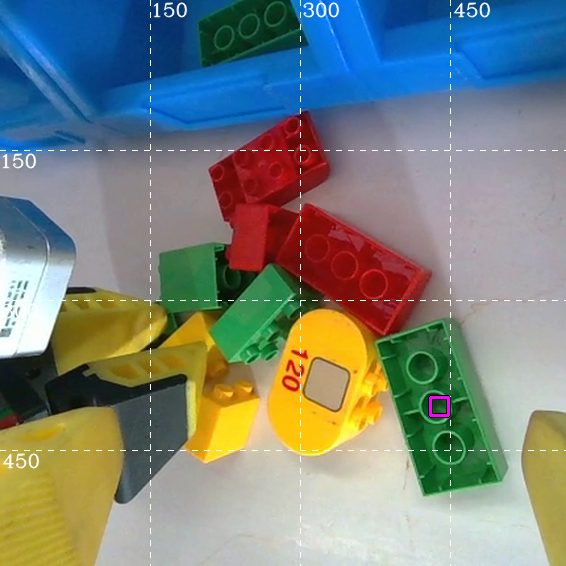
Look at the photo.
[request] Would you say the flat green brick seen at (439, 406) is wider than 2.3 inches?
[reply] No
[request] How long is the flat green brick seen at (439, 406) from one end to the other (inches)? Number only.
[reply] 2.5
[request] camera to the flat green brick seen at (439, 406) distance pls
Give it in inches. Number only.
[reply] 8.3
